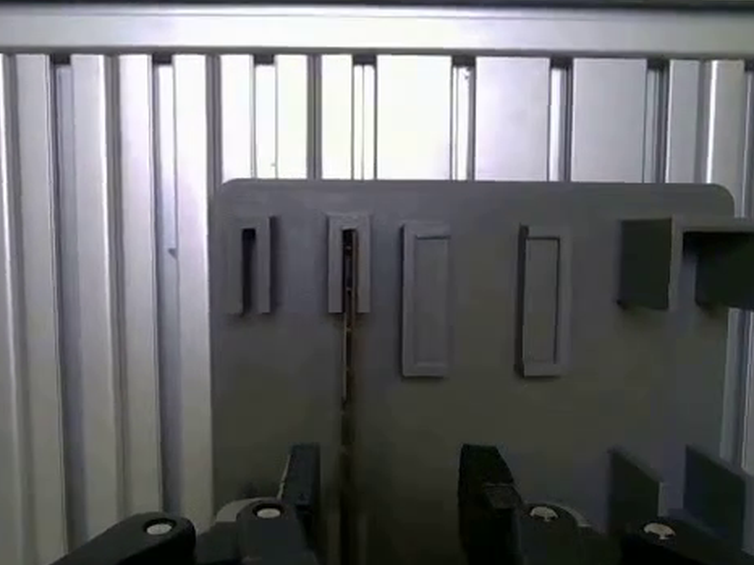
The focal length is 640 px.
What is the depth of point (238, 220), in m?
0.228
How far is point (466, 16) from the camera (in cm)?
25.1
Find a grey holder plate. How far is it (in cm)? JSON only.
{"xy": [536, 326], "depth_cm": 24.7}
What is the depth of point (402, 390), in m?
0.253
